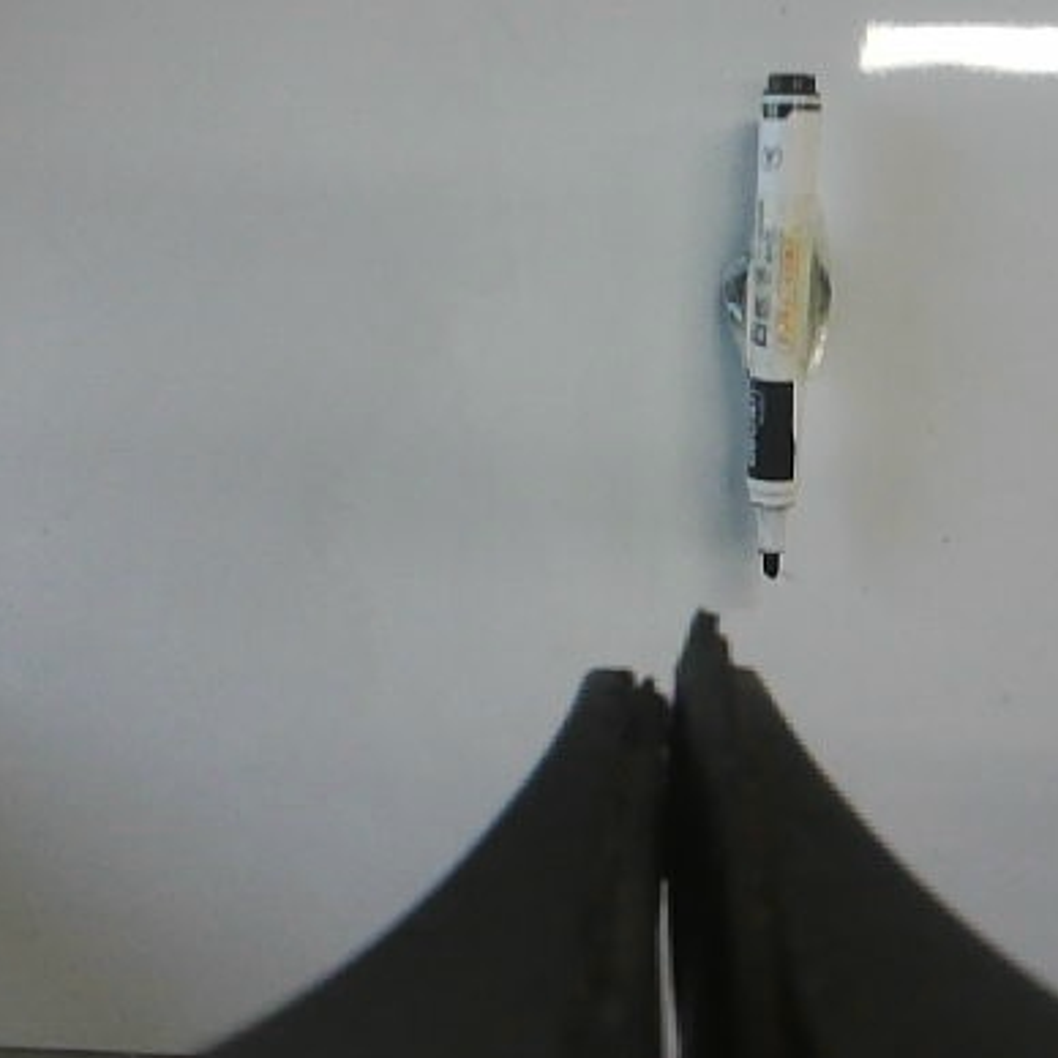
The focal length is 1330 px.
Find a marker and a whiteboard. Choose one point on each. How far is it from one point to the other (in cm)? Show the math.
Marker: pixel (781, 249), depth ~ 35.1 cm
Whiteboard: pixel (284, 219), depth ~ 38.0 cm
Offset across the image ~ 13.9 cm
Depth offset = 38.0 - 35.1 = 2.9 cm
Distance = sqrt(offset across the image**2 + depth offset**2) = sqrt(13.9**2 + 2.9**2) = 14.2 cm
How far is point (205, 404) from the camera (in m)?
0.394
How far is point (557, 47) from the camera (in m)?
0.365
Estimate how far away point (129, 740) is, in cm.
42.1
